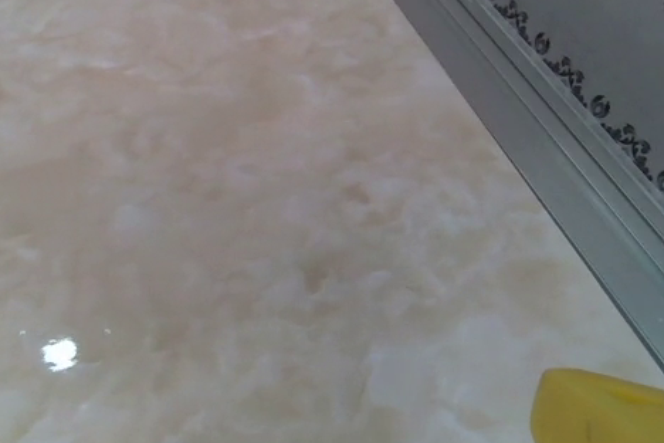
1. Hey, is the aluminium rail near 542,124 within 20 centimetres of your fingertips right now? (Y/N)
N
